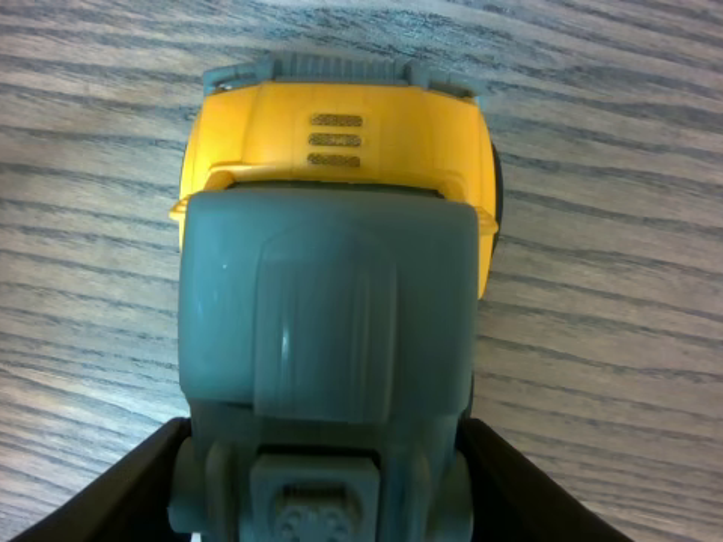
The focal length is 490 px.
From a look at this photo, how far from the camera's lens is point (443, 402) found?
71 mm

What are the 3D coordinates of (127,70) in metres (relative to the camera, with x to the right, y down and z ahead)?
(-0.057, -0.049, 0.114)

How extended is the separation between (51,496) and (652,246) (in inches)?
7.62

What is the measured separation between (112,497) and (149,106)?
9.2cm

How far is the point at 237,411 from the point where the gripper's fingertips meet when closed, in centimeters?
3.1

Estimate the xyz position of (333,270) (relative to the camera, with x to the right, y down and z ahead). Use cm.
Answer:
(-0.4, 0.0, 6.5)

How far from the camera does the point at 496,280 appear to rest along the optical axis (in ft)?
0.44

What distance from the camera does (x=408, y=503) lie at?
72mm

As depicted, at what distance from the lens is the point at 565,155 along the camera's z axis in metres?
0.12

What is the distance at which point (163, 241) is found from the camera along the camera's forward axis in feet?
0.41

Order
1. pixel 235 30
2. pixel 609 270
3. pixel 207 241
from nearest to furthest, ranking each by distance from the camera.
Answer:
pixel 207 241, pixel 235 30, pixel 609 270

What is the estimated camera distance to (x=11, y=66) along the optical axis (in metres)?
0.11

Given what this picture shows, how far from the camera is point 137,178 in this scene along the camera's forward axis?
4.78 inches

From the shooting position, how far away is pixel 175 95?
116 millimetres

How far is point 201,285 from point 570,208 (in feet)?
0.32

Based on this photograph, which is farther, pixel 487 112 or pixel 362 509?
pixel 487 112

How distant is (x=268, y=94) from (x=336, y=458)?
0.186 feet

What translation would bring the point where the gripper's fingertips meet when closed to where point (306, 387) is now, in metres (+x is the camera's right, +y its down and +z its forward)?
(0.001, -0.019, -0.029)

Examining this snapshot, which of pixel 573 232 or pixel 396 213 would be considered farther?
pixel 573 232

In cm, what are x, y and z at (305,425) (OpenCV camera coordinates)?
(-0.8, 2.2, 6.8)

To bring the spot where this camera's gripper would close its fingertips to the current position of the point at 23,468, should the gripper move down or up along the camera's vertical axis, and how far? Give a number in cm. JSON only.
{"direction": "down", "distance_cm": 2.9}

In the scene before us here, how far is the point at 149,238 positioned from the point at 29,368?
2.25 inches

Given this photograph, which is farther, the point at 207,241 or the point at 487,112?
the point at 487,112

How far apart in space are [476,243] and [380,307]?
0.02 meters

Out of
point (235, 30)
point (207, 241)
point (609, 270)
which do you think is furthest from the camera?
point (609, 270)

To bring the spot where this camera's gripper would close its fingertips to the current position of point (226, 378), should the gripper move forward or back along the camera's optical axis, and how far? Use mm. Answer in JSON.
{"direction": "back", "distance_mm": 28}

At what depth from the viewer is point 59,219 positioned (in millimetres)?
124
